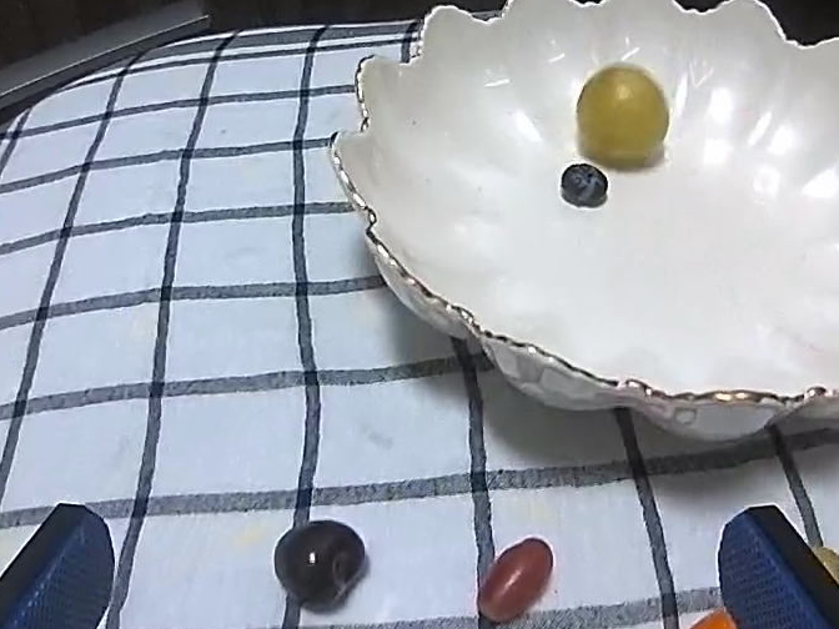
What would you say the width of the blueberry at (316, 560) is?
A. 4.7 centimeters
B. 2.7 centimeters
B. 2.7 centimeters
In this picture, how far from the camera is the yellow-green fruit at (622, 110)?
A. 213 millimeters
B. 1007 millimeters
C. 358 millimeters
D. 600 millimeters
C. 358 millimeters
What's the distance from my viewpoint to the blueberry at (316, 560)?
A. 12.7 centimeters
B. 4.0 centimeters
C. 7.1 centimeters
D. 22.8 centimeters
D. 22.8 centimeters
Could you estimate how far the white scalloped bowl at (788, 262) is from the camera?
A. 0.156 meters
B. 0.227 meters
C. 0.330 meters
C. 0.330 meters
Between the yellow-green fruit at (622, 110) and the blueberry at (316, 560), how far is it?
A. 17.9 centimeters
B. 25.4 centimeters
B. 25.4 centimeters
